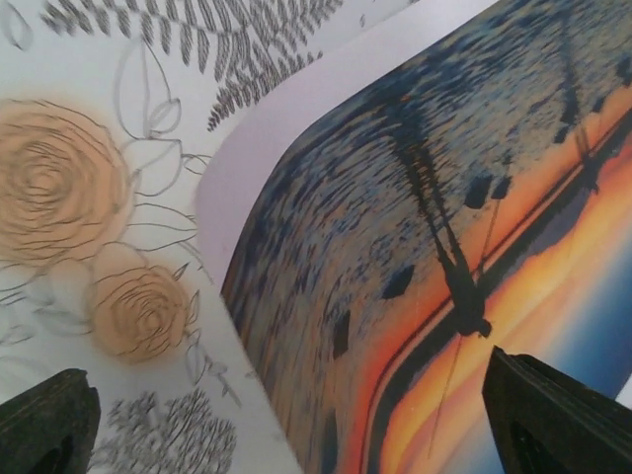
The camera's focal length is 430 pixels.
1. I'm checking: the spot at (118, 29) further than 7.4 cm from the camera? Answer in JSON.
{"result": true}
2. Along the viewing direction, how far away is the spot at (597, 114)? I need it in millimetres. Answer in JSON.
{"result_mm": 242}
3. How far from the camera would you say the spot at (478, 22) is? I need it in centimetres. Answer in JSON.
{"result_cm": 18}
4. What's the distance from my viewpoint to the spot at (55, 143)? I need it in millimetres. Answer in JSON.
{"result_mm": 95}
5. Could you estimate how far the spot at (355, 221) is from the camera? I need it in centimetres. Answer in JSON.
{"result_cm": 15}
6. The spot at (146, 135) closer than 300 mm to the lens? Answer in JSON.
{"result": true}
